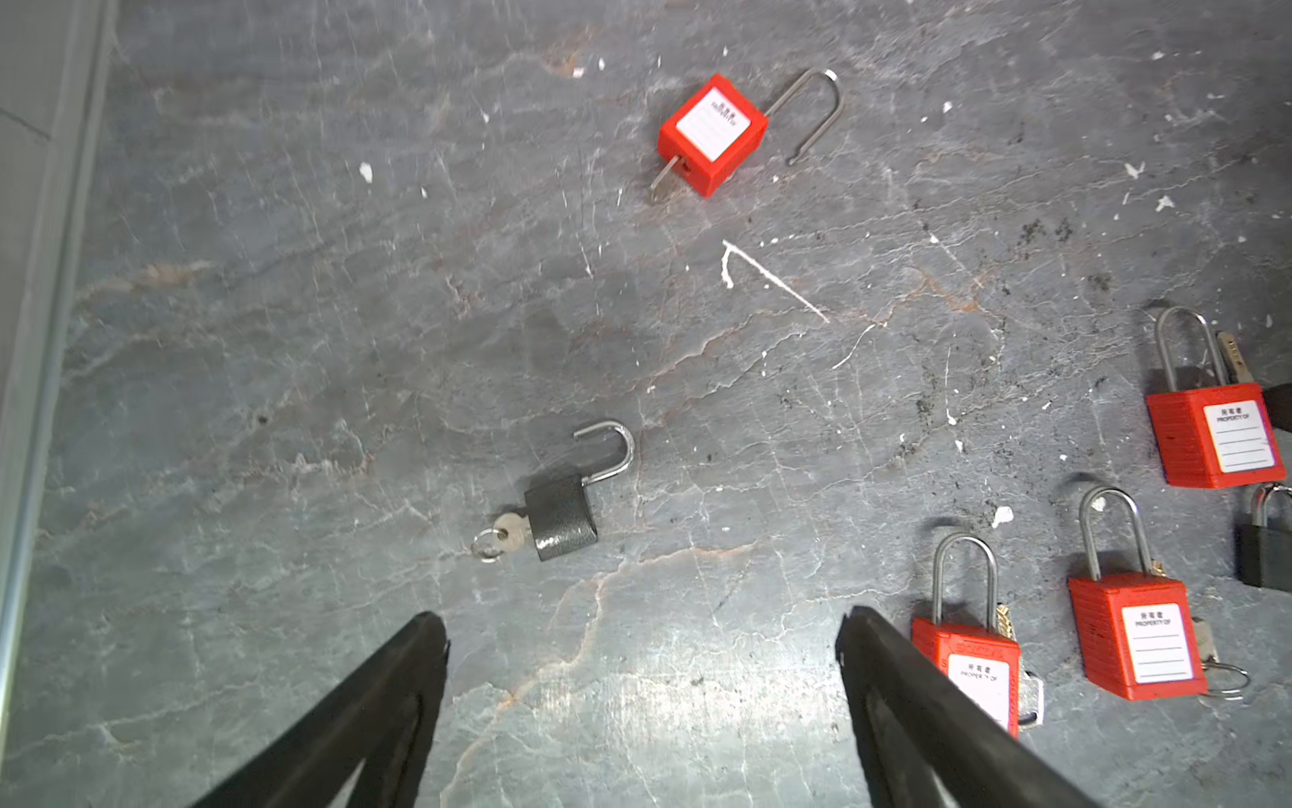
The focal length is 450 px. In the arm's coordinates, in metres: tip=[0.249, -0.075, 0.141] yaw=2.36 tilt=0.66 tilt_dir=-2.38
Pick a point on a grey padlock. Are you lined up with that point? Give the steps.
Grey padlock: at (558, 514)
Going straight down, the gripper lands at: (635, 547)
Error right in the image ~ -0.037 m
Error up in the image ~ 0.016 m
Image right, in the arm's axes = (cos(yaw), sin(yaw)) = (cos(2.36), sin(2.36)) = (-0.710, 0.704)
Image up, in the arm's axes = (-sin(yaw), cos(yaw)) = (-0.704, -0.710)
Move = error right * image right + error up * image up = -0.037 * (-0.710, 0.704) + 0.016 * (-0.704, -0.710) = (0.015, -0.037) m
New position = tip + move = (0.249, -0.075) + (0.015, -0.037) = (0.264, -0.112) m
Length of the move = sqrt(0.015**2 + (-0.037)**2) = 0.040 m
Lined up (within 0.02 m)? 0.040 >= 0.02, so no
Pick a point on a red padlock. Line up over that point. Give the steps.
Red padlock: at (976, 654)
Going straight down, the gripper lands at: (635, 547)
Error right in the image ~ 0.153 m
Error up in the image ~ -0.043 m
Image right, in the arm's axes = (cos(yaw), sin(yaw)) = (cos(2.36), sin(2.36)) = (-0.710, 0.704)
Image up, in the arm's axes = (-sin(yaw), cos(yaw)) = (-0.704, -0.710)
Move = error right * image right + error up * image up = 0.153 * (-0.710, 0.704) + (-0.043) * (-0.704, -0.710) = (-0.078, 0.138) m
New position = tip + move = (0.249, -0.075) + (-0.078, 0.138) = (0.171, 0.063) m
Length of the move = sqrt((-0.078)**2 + 0.138**2) = 0.159 m
Lined up before moving (within 0.02 m)? 0.159 >= 0.02, so no
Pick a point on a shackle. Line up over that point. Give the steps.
Shackle: at (957, 536)
Going straight down, the gripper lands at: (635, 547)
Error right in the image ~ 0.161 m
Error up in the image ~ 0.003 m
Image right, in the arm's axes = (cos(yaw), sin(yaw)) = (cos(2.36), sin(2.36)) = (-0.710, 0.704)
Image up, in the arm's axes = (-sin(yaw), cos(yaw)) = (-0.704, -0.710)
Move = error right * image right + error up * image up = 0.161 * (-0.710, 0.704) + 0.003 * (-0.704, -0.710) = (-0.116, 0.111) m
New position = tip + move = (0.249, -0.075) + (-0.116, 0.111) = (0.133, 0.036) m
Length of the move = sqrt((-0.116)**2 + 0.111**2) = 0.161 m
Lined up before moving (within 0.02 m)? 0.161 >= 0.02, so no
